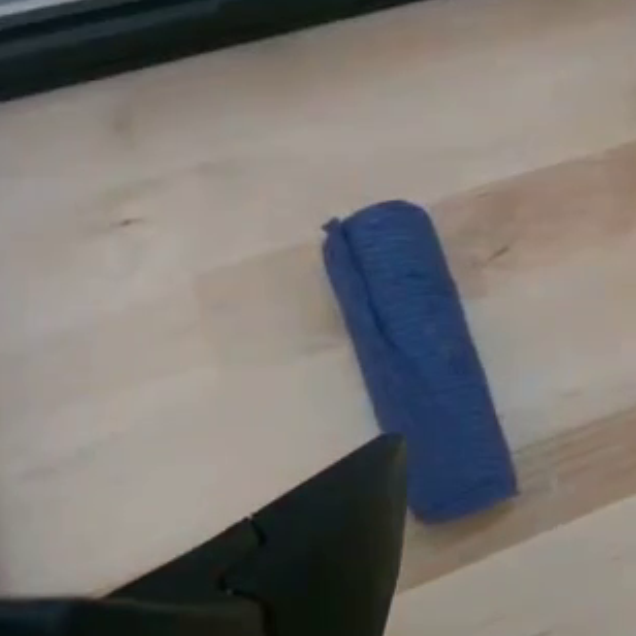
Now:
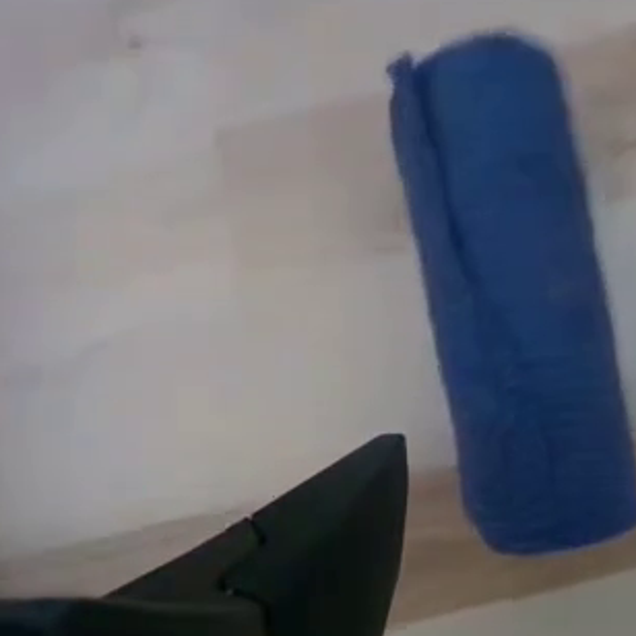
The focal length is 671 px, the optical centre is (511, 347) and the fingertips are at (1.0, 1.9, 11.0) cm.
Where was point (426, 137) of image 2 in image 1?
[352, 264]
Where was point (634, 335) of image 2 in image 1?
[500, 383]
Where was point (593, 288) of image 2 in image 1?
[469, 347]
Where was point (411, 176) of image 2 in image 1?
[343, 290]
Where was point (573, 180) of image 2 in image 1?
[448, 285]
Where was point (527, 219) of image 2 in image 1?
[423, 309]
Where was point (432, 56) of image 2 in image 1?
[349, 218]
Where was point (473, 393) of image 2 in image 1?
[399, 416]
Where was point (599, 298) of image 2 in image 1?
[474, 353]
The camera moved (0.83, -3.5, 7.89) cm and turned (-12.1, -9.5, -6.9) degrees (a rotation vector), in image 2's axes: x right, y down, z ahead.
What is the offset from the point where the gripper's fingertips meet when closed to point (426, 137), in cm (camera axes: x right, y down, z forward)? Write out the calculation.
Match in image 1: (352, 264)
Lens distortion: small
Without the rotation = (352, 264) rotated by (12.1, 9.5, 6.9) degrees = (481, 105)
Disparity in x = 481 − 426 = 55 px
Pixels from centre = 481 − 511 = -30 px
Depth = (focal length × move right − pixels from centre × move ahead) / disparity = (671 × 0.83 − (-30) × 7.89) / 55 = (556.93 − (-236.7)) / 55 = 793.63 / 55 = 14.4 cm
Right of the camera = (x − centre x) × depth / focal length = (426 − 511) × 14.4 / 671 = -1.8 cm
Down from the camera = (y − centre y) × depth / focal length = (137 − 347) × 14.4 / 671 = -4.5 cm
Offset = (right, down, depth) − fingertips = (-1.8, -4.5, 14.4) − (1.0, 1.9, 11.0) = (-2.8, -6.4, 3.4) cm
Between the fingers? no
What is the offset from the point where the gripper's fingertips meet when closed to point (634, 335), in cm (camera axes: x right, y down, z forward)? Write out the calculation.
Match in image 1: (500, 383)
Lens distortion: small
Without the rotation = (500, 383) rotated by (12.1, 9.5, 6.9) degrees = (617, 245)
Disparity in y = 245 − 335 = -90 px
Pixels from centre = 245 − 347 = -102 px
Depth = (focal length × move down − pixels from centre × move ahead) / disparity = (671 × (-3.5) − (-102) × 7.89) / (-90) = (-2348.5 − (-804.78)) / (-90) = -1543.72 / (-90) = 17.2 cm
Right of the camera = (x − centre x) × depth / focal length = (634 − 511) × 17.2 / 671 = 3.2 cm
Down from the camera = (y − centre y) × depth / focal length = (335 − 347) × 17.2 / 671 = -0.3 cm
Offset = (right, down, depth) − fingertips = (3.2, -0.3, 17.2) − (1.0, 1.9, 11.0) = (2.2, -2.2, 6.2) cm
Between the fingers? no
